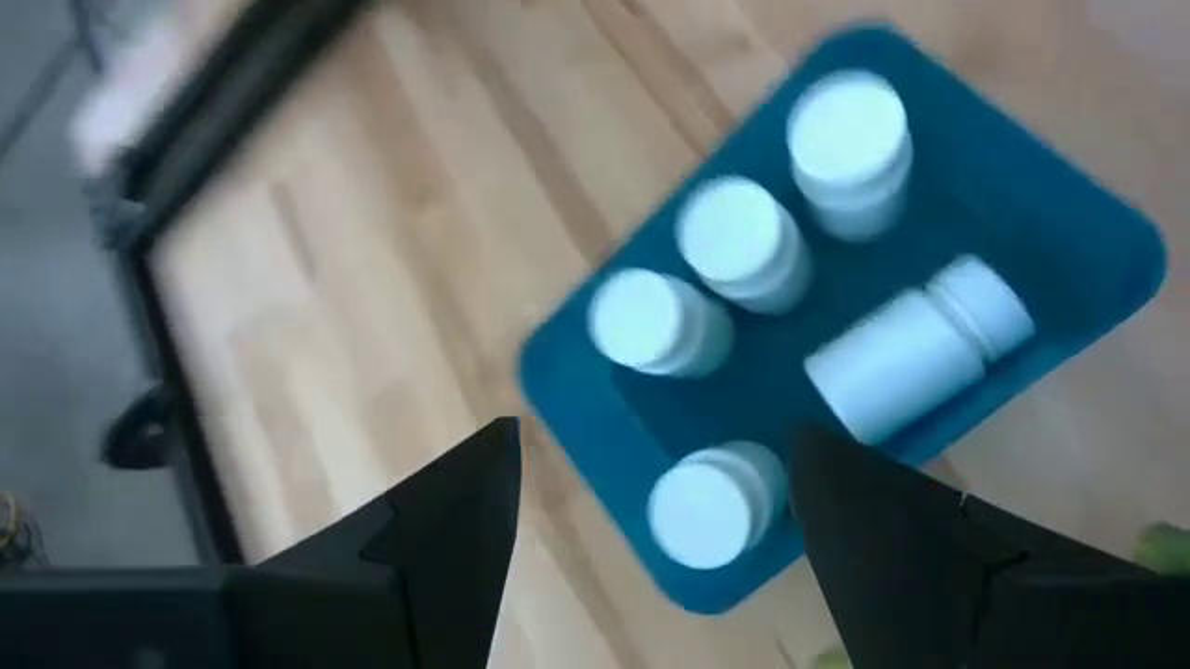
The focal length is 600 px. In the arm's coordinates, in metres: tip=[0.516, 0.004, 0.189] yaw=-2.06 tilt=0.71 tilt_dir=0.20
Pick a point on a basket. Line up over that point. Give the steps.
Basket: pixel (556, 372)
Spot straight below the gripper: (818, 448)
Gap right in the image ≈ -0.092 m
Gap up in the image ≈ 0.032 m
Image right, in the arm's axes = (cos(yaw), sin(yaw)) = (cos(-2.06), sin(-2.06)) = (-0.470, -0.883)
Image up, in the arm's axes = (-sin(yaw), cos(yaw)) = (0.883, -0.470)
Move = gap right × image right + gap up × image up = -0.092 × (-0.470, -0.883) + 0.032 × (0.883, -0.470) = (0.071, 0.066) m
New position = tip + move = (0.516, 0.004) + (0.071, 0.066) = (0.587, 0.070) m
Distance to move = √(0.071² + 0.066²) = 0.097 m
Lined up already (within 0.02 m)? 0.097 ≥ 0.02, so no
